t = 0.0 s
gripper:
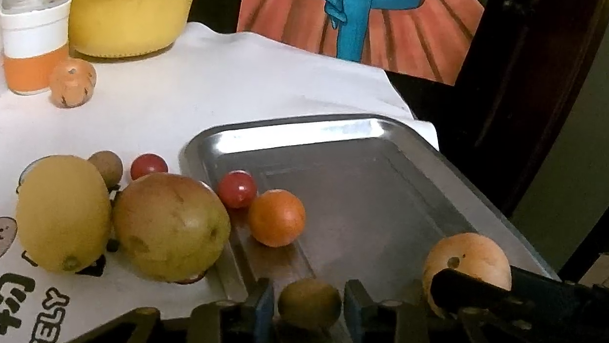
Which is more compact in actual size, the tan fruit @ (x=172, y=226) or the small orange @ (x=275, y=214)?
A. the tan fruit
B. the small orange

B

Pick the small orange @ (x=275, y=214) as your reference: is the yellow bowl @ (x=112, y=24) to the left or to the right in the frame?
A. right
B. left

B

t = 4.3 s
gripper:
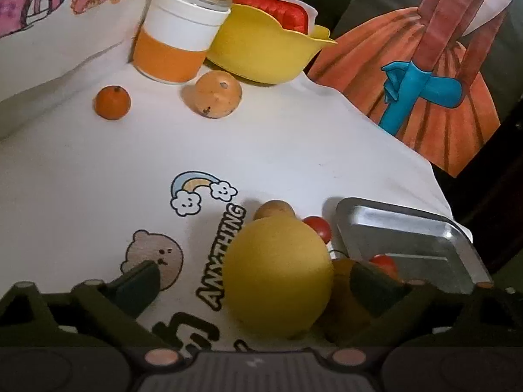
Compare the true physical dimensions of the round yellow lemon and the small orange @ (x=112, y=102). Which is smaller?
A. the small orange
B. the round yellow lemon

A

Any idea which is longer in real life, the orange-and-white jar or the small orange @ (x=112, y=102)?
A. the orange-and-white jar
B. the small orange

A

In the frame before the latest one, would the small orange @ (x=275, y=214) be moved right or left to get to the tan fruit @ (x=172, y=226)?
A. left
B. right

A

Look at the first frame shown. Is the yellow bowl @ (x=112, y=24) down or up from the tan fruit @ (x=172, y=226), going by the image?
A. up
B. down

A

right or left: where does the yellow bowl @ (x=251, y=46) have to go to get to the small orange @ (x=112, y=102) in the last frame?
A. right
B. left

B

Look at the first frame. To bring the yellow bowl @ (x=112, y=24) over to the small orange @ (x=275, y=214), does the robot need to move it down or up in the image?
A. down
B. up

A

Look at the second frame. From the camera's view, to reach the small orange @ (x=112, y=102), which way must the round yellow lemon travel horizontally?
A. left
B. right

A

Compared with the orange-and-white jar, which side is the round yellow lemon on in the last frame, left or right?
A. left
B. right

B

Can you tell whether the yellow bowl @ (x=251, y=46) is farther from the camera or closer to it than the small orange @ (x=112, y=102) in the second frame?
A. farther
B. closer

A

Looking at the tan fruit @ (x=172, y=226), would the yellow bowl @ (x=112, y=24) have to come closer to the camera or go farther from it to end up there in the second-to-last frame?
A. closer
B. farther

A

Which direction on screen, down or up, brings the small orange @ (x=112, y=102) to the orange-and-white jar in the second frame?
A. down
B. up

B

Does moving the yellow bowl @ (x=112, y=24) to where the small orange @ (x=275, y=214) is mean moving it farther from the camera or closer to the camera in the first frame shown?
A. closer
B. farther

A

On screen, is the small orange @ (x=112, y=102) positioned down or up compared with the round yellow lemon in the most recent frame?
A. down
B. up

B

